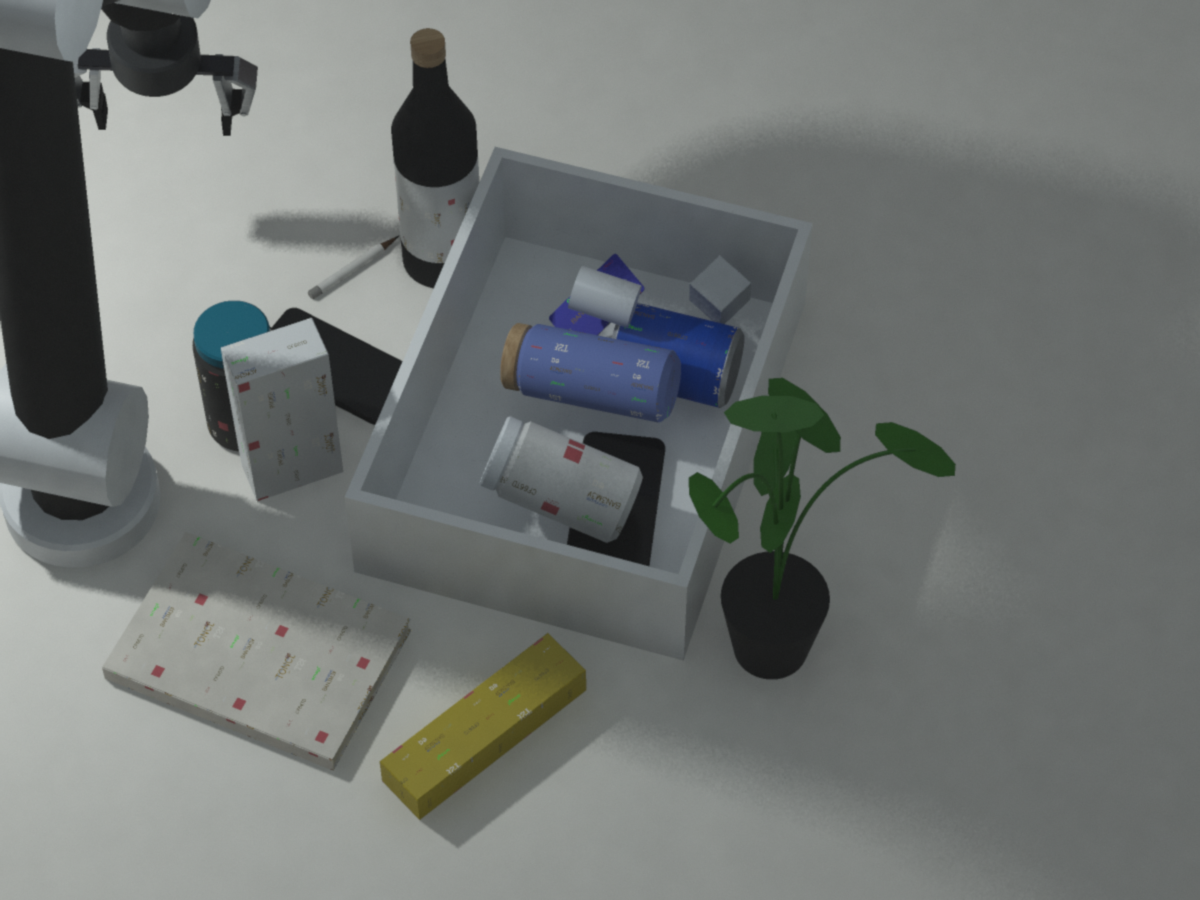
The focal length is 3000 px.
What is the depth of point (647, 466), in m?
2.664
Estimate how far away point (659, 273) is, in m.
2.796
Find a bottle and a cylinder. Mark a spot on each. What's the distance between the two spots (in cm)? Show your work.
Bottle: at (432, 161), depth: about 263.8 cm
Cylinder: at (604, 296), depth: about 264.3 cm
Offset across the image: about 19.2 cm
Depth offset = 264.3 - 263.8 = 0.5 cm
Straight-line distance = sqrt(offset across the image^2 + depth offset^2) = sqrt(19.2^2 + 0.5^2) = 19.2 cm
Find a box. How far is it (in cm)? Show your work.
Position in the image: (283, 408)
Edge pixels: (233, 418), (333, 400)
Apparent size = sqrt((333 - 233)^2 + (418 - 400)^2) = 102 px
Actual size: about 8.8 cm
Distance from the camera = focal length * actual size / apparent size = 3000 * 8.8 / 102 = 258.8 cm
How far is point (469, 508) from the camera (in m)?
2.653
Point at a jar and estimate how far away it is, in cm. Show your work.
Position in the image: (591, 371)
Edge pixels: (502, 353), (678, 389)
Apparent size = sqrt((678 - 502)^2 + (389 - 353)^2) = 180 px
Actual size: about 15.9 cm
Distance from the camera = focal length * actual size / apparent size = 3000 * 15.9 / 180 = 265.0 cm
